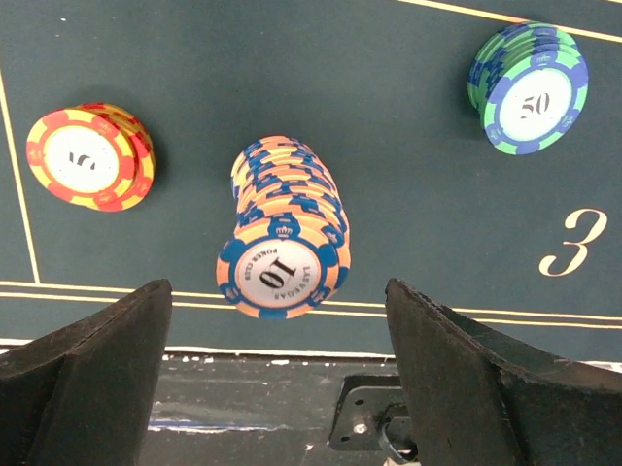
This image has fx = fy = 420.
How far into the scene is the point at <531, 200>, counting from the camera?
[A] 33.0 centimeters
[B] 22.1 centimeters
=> B
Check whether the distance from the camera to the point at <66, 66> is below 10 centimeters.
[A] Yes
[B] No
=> B
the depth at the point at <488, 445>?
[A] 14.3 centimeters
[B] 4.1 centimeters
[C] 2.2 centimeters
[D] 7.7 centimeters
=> D
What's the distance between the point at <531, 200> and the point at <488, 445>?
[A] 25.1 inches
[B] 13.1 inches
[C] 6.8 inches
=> C
